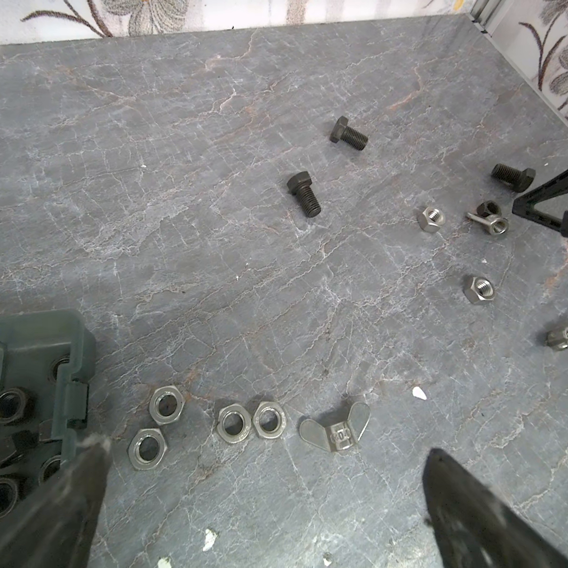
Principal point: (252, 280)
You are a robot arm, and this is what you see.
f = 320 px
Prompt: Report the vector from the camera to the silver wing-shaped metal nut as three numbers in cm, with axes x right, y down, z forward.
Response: [5.2, 10.9, 23.3]

